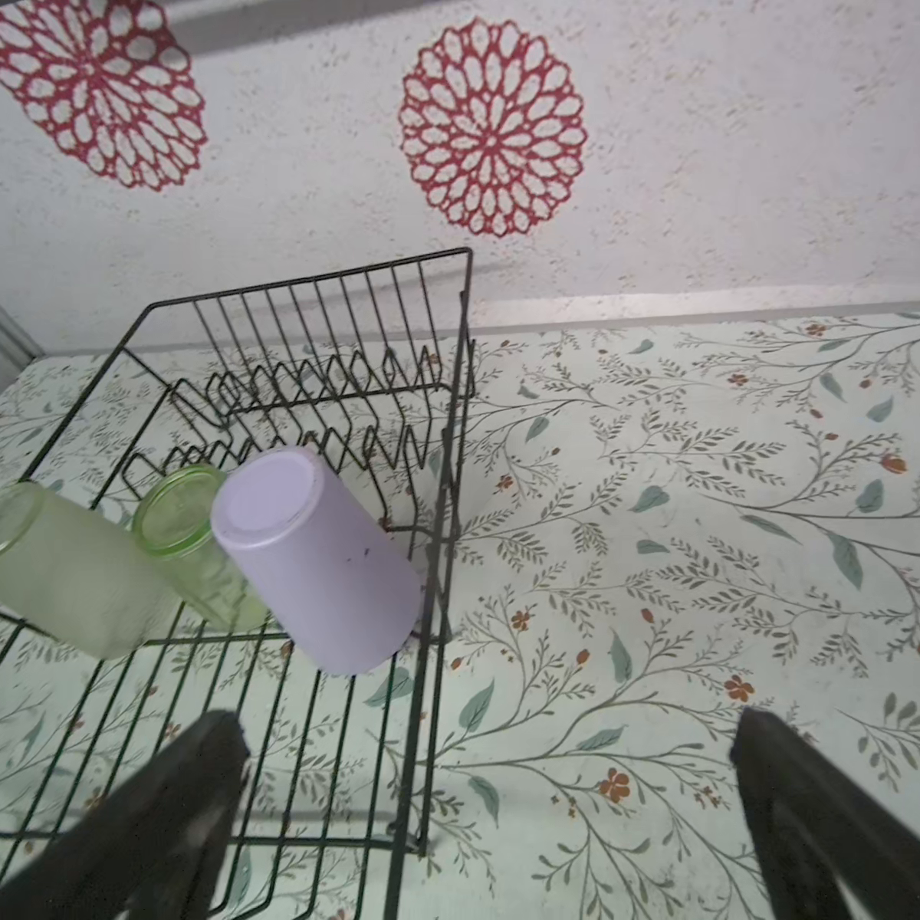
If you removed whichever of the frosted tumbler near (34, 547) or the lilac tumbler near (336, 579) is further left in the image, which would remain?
the lilac tumbler
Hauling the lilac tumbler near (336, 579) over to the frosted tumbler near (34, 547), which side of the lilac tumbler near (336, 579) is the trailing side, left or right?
right
